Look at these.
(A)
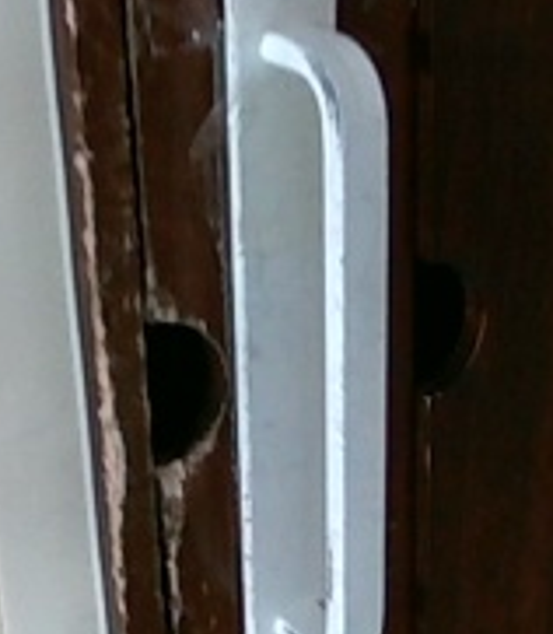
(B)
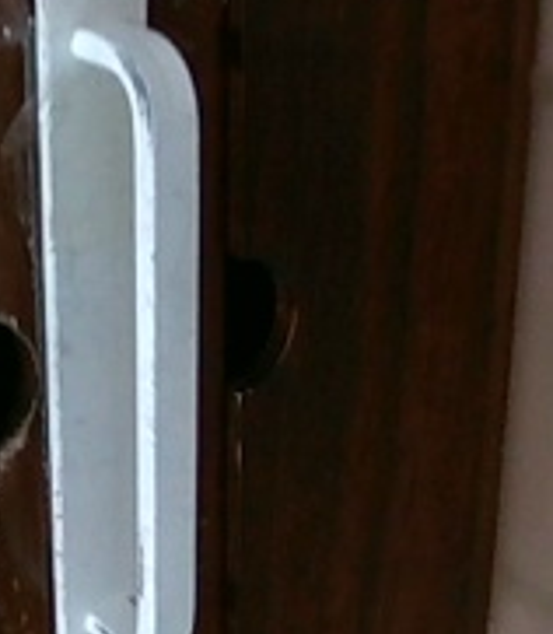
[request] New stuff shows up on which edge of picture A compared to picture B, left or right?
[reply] left
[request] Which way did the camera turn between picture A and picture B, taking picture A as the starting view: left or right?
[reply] right
